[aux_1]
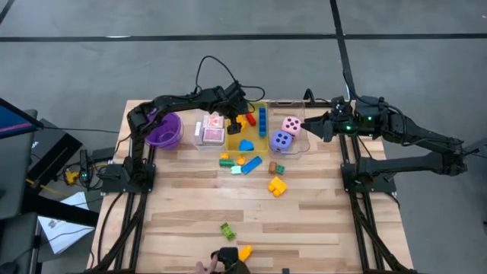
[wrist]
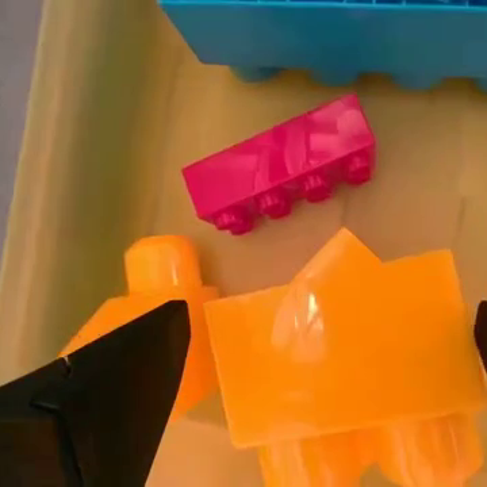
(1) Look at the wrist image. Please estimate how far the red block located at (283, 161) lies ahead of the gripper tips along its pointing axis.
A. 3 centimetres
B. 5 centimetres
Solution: B. 5 centimetres
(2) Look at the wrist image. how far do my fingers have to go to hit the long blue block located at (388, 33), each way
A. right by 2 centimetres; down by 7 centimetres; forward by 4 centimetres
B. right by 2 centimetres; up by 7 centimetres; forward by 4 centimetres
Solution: B. right by 2 centimetres; up by 7 centimetres; forward by 4 centimetres
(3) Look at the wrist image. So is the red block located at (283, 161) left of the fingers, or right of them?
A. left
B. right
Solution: A. left
